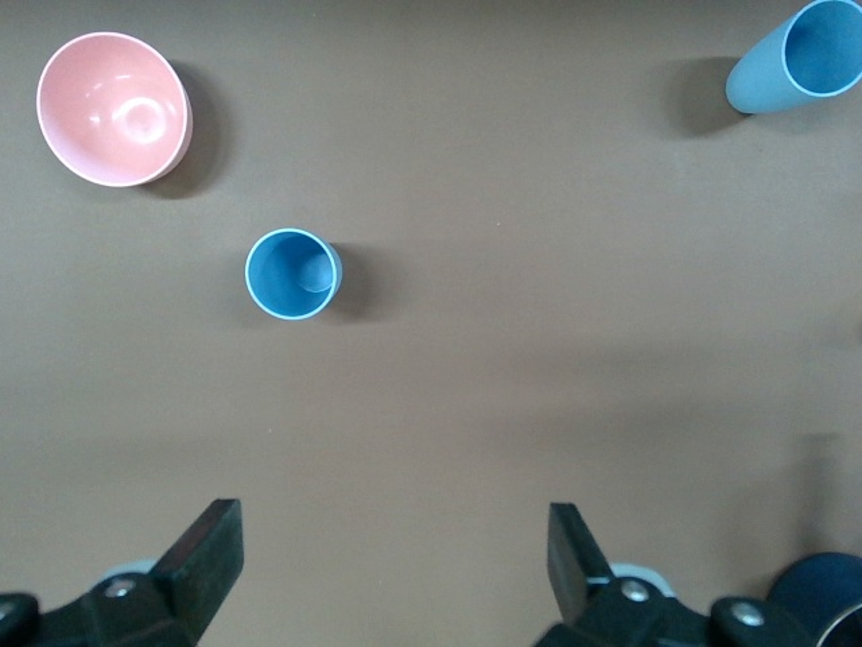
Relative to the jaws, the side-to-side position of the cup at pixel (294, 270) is 13 centimeters to the left.
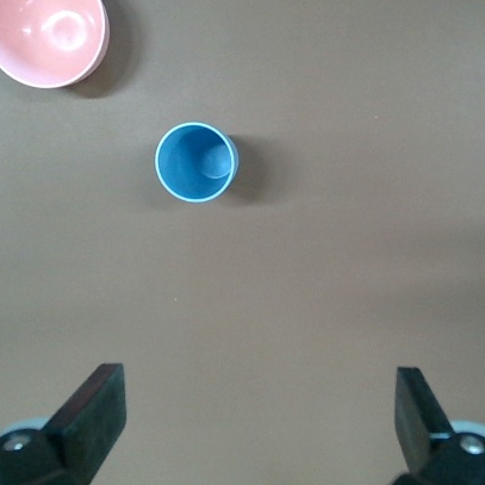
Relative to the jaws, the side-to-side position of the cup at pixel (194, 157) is 10 centimeters to the left.
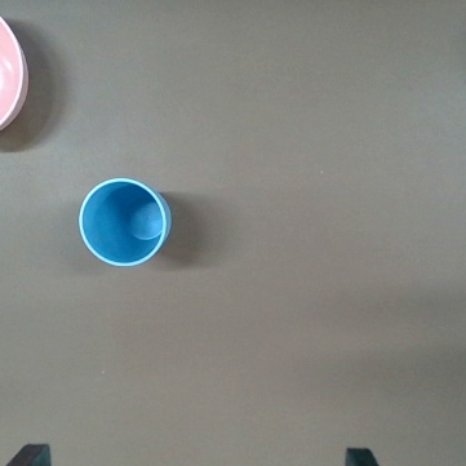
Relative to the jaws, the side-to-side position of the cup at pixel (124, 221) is 11 centimeters to the left.
